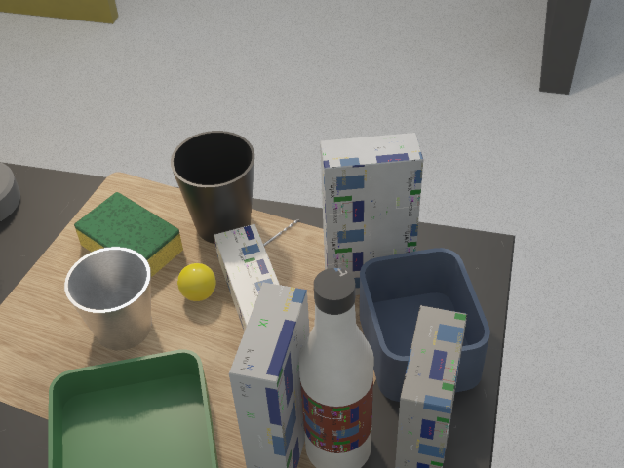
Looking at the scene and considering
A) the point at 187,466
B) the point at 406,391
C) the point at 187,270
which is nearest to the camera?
the point at 406,391

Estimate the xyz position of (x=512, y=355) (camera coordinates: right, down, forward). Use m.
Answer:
(0.386, 0.234, 1.653)

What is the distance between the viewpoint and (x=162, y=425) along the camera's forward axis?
0.80 meters

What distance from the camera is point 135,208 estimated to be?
95.5 centimetres

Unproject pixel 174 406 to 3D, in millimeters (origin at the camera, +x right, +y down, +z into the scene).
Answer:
(-131, 163, 816)

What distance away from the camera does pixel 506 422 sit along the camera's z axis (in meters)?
1.55

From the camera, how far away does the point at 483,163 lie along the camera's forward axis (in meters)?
2.02

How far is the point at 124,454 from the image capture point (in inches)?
30.80

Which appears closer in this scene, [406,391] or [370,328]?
[406,391]

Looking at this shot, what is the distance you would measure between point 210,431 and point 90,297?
20.7 cm

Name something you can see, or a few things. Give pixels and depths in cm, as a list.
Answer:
- bottle (336, 377): 65.8 cm

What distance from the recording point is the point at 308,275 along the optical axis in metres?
0.92

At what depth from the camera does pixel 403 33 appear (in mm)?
2398

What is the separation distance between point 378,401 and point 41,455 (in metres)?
0.32

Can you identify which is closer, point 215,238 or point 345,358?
point 345,358

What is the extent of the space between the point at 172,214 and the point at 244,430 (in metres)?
0.37

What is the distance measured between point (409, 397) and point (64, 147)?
168.0 cm

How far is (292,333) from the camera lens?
2.152ft
